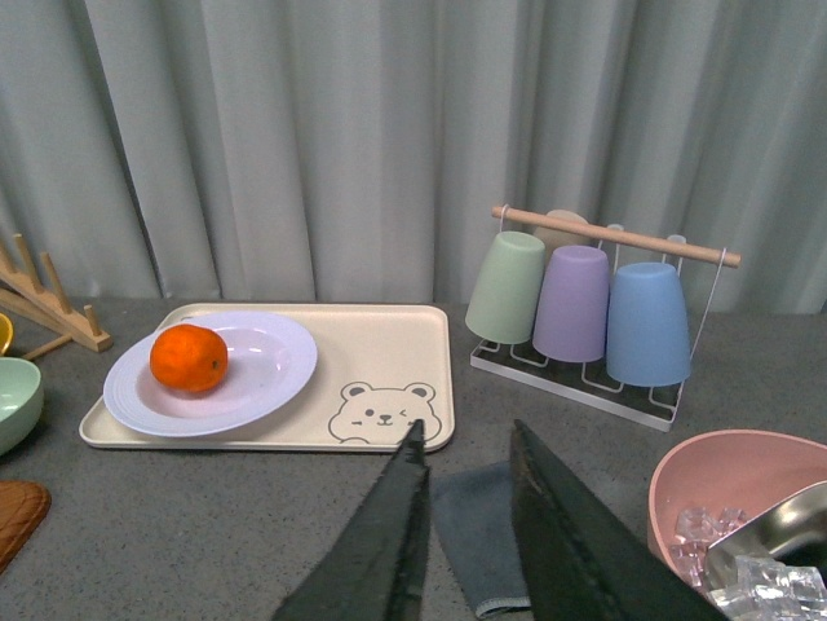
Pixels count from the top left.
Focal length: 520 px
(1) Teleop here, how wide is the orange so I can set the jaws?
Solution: ~7.8 centimetres.
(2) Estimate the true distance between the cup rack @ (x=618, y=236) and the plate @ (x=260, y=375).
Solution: ~43.0 centimetres.
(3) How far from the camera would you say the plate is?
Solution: ~60.7 centimetres.
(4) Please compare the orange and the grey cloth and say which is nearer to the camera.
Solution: The grey cloth.
